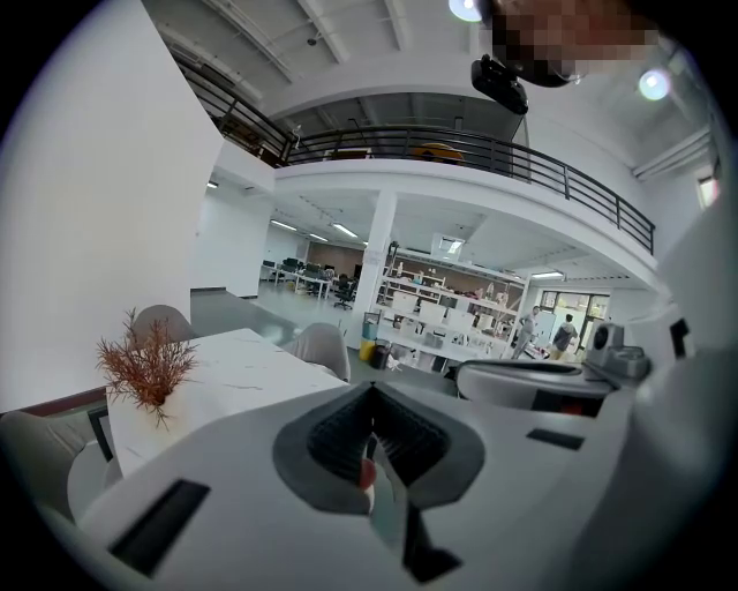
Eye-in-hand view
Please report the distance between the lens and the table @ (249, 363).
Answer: 0.58 metres
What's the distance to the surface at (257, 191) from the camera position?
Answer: 3.21 metres
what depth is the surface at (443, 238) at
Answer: 2.07 metres
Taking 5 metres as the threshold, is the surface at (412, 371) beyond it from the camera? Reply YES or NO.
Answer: NO
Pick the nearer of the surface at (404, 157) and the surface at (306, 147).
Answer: the surface at (404, 157)
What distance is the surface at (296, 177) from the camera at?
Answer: 2.65 metres
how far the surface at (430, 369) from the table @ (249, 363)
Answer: 2.53 metres
